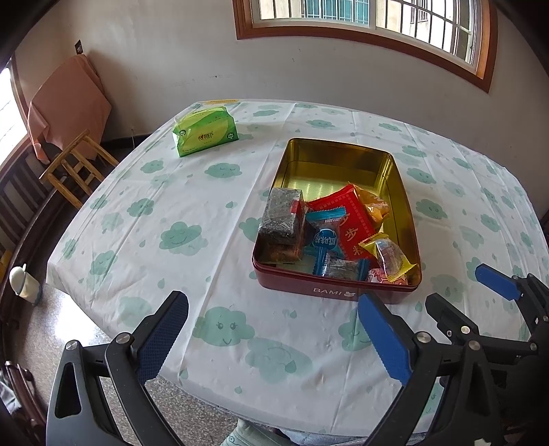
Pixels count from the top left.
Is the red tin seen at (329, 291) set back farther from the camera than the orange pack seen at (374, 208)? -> No
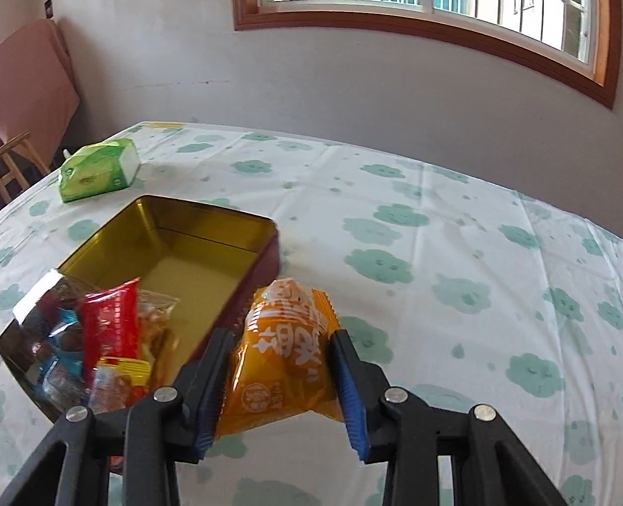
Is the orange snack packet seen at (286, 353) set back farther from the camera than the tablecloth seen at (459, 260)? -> No
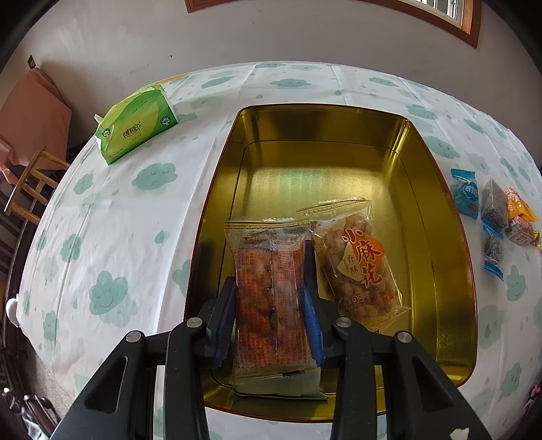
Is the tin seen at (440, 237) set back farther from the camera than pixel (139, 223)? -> No
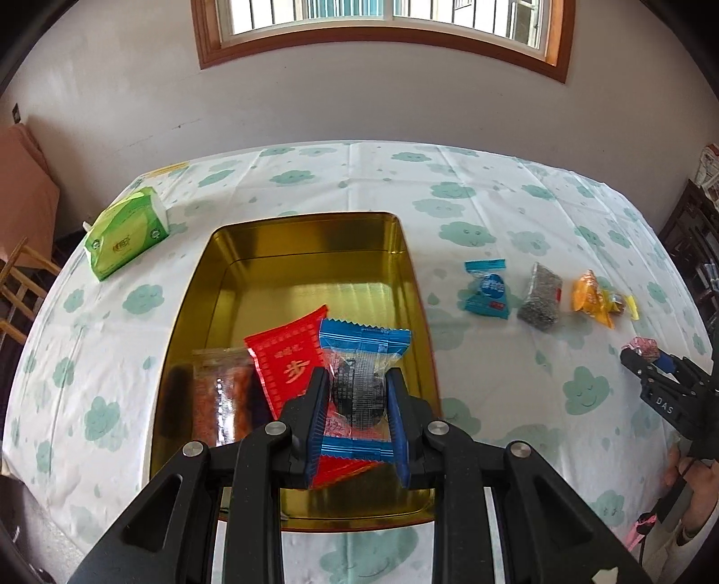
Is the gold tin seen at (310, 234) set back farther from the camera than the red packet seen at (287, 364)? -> Yes
